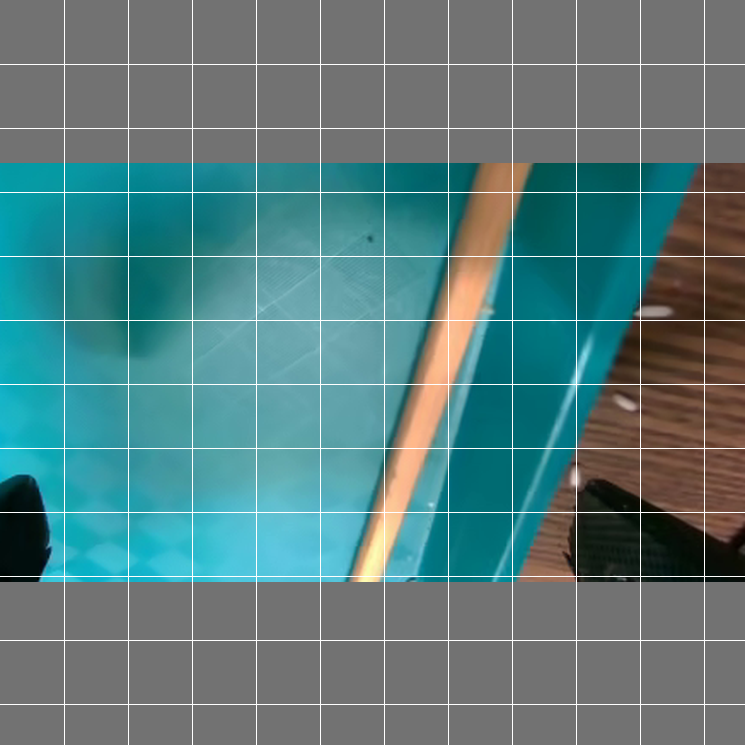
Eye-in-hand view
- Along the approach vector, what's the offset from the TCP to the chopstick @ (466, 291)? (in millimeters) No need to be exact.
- 16 mm
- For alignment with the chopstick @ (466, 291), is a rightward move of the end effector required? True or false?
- True
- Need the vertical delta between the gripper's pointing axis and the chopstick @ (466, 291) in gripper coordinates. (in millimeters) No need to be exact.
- Up 34 mm
